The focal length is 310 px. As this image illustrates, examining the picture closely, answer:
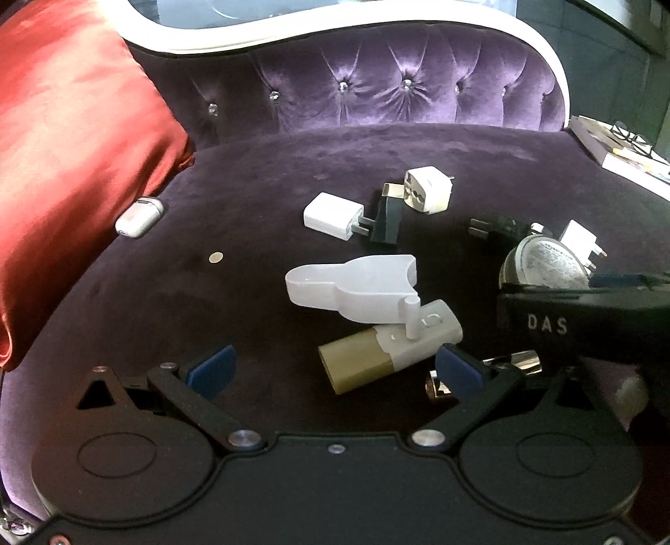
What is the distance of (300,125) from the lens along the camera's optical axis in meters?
0.422

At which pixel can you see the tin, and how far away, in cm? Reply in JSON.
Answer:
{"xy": [544, 263], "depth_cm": 17.4}

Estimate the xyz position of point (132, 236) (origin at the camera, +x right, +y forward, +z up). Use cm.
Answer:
(-20.2, 25.7, 3.7)

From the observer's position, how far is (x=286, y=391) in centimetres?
16.6

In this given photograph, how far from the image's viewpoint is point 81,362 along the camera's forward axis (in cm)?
17.2

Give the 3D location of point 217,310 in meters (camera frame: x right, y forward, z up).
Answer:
(-0.083, 0.204, -0.025)

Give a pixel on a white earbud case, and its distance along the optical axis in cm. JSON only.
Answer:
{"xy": [138, 216], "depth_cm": 26.2}

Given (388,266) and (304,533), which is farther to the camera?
(388,266)

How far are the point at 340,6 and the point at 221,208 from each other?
13.68 inches

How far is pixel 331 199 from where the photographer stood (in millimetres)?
252

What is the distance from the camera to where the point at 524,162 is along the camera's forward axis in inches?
13.41

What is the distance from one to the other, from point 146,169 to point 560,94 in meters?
0.718

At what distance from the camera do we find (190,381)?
9.2cm

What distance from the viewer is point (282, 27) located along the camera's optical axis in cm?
33.7

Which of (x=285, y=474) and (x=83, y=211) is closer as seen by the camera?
(x=285, y=474)

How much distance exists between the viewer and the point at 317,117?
418mm

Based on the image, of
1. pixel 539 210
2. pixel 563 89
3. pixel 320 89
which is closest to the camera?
pixel 539 210

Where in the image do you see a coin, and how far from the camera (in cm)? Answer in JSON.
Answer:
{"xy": [215, 257], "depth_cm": 23.9}

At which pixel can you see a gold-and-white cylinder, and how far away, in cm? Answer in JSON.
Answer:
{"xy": [377, 360], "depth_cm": 16.1}

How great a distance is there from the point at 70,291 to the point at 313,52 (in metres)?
0.418

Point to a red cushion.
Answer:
[70,176]

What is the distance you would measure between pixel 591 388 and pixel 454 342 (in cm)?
10.6
